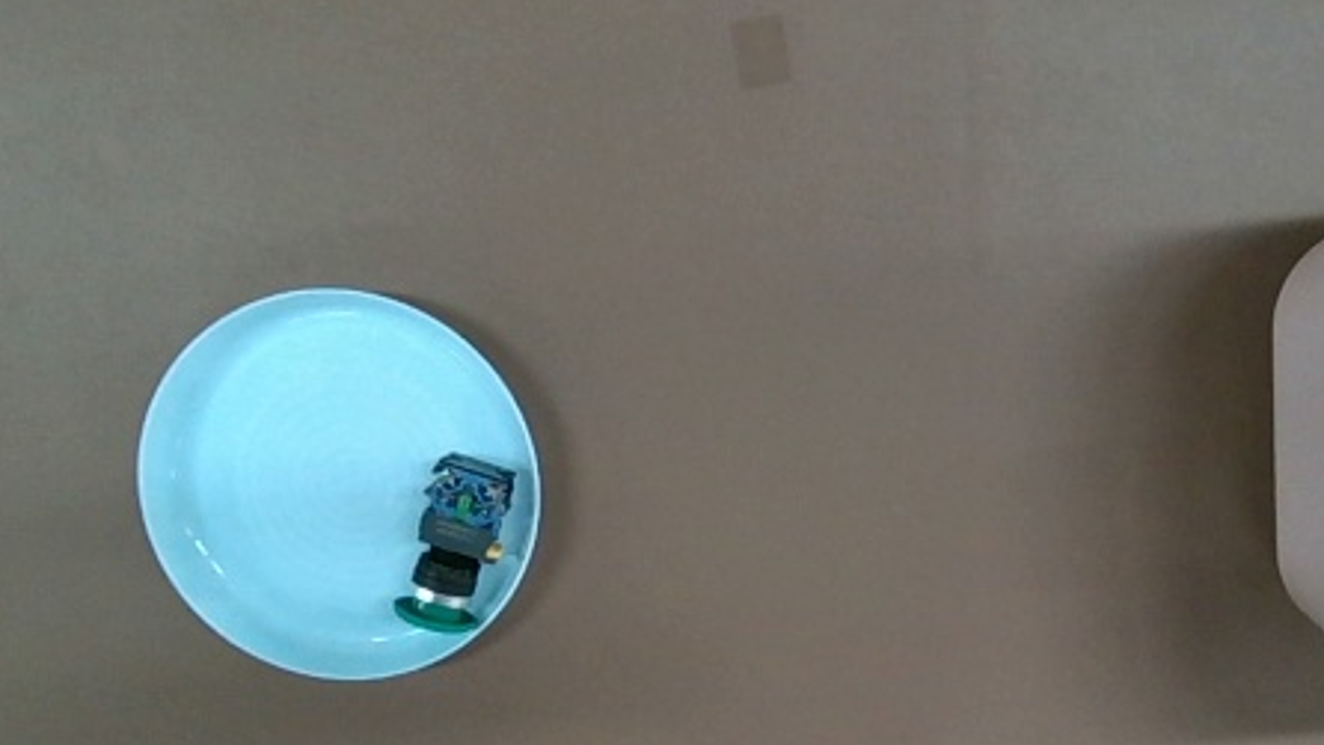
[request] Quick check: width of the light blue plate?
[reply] 18.3 cm.
